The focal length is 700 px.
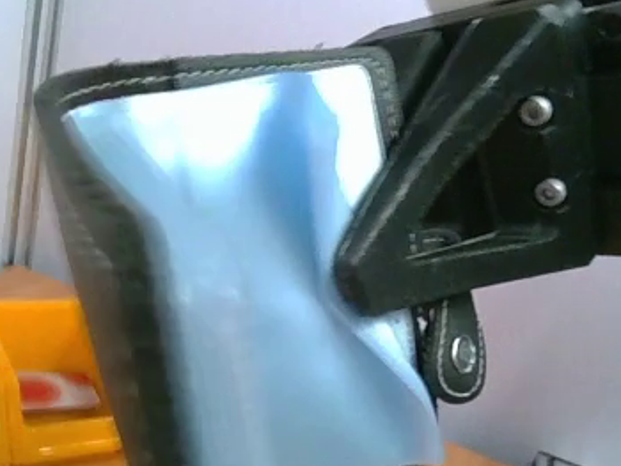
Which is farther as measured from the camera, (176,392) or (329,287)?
(329,287)

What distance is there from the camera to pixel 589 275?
0.733m

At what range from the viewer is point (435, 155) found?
152 mm

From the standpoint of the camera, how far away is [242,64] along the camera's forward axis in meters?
0.131

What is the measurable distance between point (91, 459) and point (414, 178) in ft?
1.744

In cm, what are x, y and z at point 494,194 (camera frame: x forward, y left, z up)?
(18.1, -4.7, 1.0)

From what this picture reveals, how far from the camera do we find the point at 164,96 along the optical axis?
120mm

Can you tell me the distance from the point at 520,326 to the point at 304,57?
680 mm

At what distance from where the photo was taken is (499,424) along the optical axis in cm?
79.5

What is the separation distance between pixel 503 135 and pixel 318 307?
0.227ft

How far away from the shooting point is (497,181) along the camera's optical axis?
0.179 m

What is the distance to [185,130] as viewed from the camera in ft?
0.399

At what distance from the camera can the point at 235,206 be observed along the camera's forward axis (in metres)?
0.126

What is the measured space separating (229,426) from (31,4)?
0.881 m

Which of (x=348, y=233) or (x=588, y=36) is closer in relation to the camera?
(x=348, y=233)

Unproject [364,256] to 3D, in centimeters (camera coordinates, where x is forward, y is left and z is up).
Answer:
(14.3, -1.1, -0.5)

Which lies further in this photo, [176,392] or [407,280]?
[407,280]

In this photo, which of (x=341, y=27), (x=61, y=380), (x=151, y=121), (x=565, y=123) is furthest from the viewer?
(x=341, y=27)

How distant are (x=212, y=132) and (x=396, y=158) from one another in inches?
1.85

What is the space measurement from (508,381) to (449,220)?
65.2cm

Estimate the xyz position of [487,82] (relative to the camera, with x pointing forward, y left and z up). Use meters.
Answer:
(0.157, -0.039, 0.033)

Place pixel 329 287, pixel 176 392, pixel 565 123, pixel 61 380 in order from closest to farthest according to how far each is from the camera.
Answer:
pixel 176 392
pixel 329 287
pixel 565 123
pixel 61 380

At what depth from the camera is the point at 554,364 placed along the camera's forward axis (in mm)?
764
